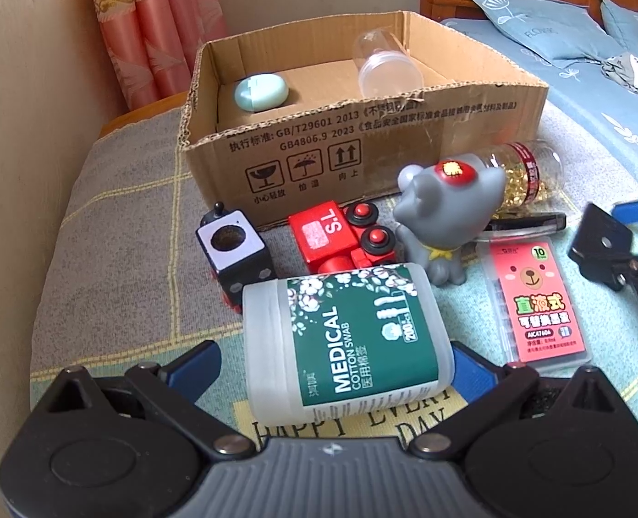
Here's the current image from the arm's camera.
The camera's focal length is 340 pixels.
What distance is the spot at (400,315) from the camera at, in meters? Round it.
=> About 0.14 meters
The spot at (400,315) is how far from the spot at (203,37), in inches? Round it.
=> About 32 inches
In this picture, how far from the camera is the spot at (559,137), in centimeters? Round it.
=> About 27 centimeters
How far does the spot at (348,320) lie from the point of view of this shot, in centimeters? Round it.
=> About 14 centimeters
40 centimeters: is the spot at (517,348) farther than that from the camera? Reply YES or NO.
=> NO
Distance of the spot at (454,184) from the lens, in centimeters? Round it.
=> About 14 centimeters
